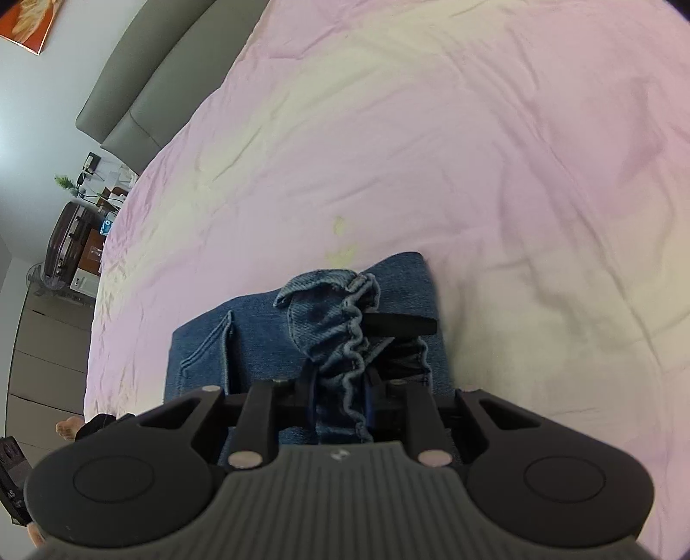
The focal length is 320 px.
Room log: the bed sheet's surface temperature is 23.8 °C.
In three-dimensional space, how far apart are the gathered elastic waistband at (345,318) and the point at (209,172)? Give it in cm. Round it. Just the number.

55

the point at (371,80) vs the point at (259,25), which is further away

point at (259,25)

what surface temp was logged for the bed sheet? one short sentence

The bed sheet's surface temperature was logged as 23.8 °C.

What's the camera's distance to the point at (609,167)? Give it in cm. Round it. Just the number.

16

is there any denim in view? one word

Yes

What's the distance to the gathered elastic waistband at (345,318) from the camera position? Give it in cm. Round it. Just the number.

14

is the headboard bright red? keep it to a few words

No, it's grey

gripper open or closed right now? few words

Closed on the fabric

